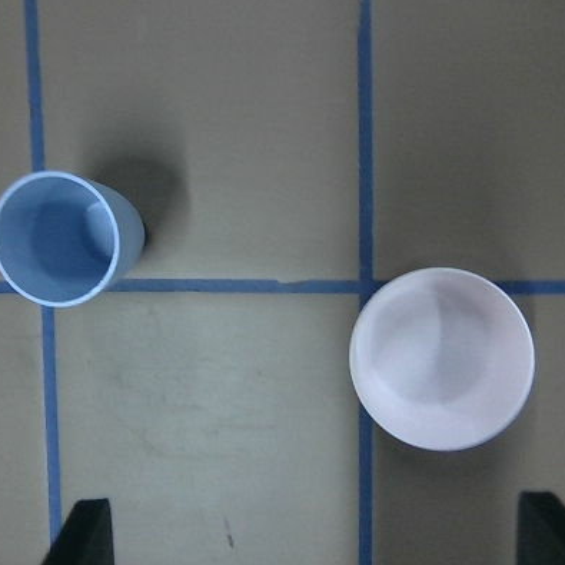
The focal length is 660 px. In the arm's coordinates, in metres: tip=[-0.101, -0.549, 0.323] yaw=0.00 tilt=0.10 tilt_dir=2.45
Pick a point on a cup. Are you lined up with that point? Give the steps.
Cup: at (69, 233)
Where the gripper would land: (314, 327)
Error right in the image ≈ -0.176 m
Error up in the image ≈ 0.072 m
Image right, in the arm's axes = (cos(yaw), sin(yaw)) = (cos(0.00), sin(0.00)) = (1.000, 0.000)
Image up, in the arm's axes = (-sin(yaw), cos(yaw)) = (0.000, 1.000)
Move = error right · image right + error up · image up = -0.176 · (1.000, 0.000) + 0.072 · (0.000, 1.000) = (-0.176, 0.072) m
Goal = tip + move = (-0.101, -0.549) + (-0.176, 0.072) = (-0.277, -0.477) m
Length of the move = √((-0.176)² + 0.072²) = 0.190 m
Lined up (within 0.02 m)? 0.190 ≥ 0.02, so no
